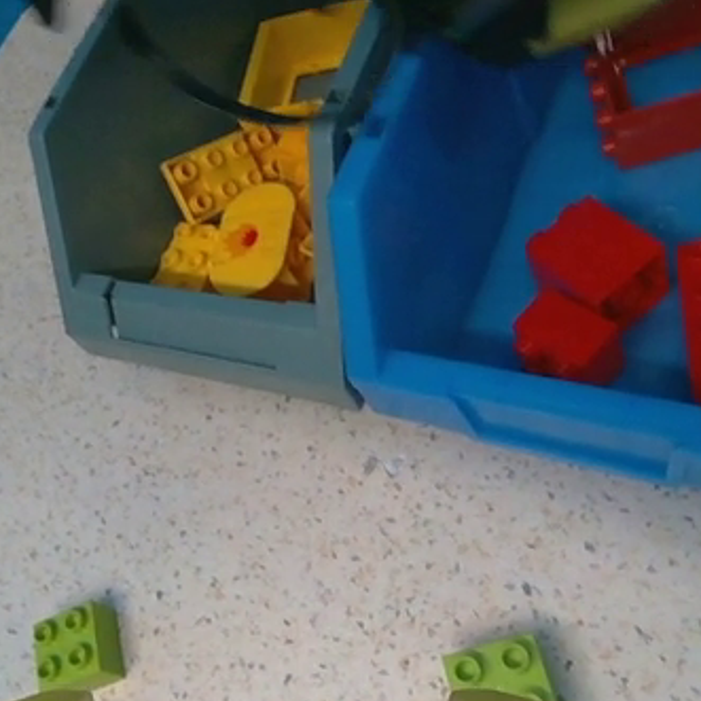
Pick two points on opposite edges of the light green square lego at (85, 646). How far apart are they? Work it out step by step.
Real size ≈ 3.6 cm
Edges: (37, 652), (118, 642)
Size in pixels = sqrt((118 - 37)^2 + (652 - 642)^2) = 82 px
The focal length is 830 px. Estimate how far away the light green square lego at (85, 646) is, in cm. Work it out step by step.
Distance = focal length * real size / size in pixels = 830 * 3.6 / 82 = 36.4 cm
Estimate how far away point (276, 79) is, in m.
0.444
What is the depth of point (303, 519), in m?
0.348
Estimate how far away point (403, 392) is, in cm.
29.1
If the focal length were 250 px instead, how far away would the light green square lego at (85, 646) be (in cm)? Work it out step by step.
Distance = focal length * real size / size in pixels = 250 * 3.6 / 82 = 11.0 cm
